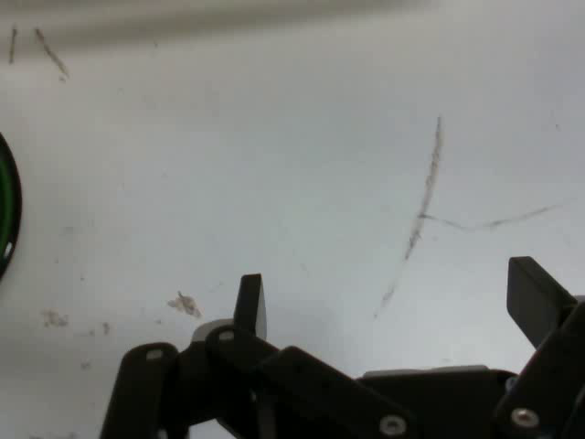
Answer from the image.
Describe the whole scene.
A black gripper with visible screws reaches in from the bottom of the view over a white surface. The surface has dark scuff lines and a few brownish marks. Part of a round, dark green and black object shows at the left edge.
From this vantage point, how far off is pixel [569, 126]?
0.368 m
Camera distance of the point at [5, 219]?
0.308 m
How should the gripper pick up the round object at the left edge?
Move left first, then grip its rim gently.
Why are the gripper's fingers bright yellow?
They aren't yellow; they're black.
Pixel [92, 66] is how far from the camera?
0.354 m
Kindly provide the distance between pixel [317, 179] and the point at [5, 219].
0.179 m
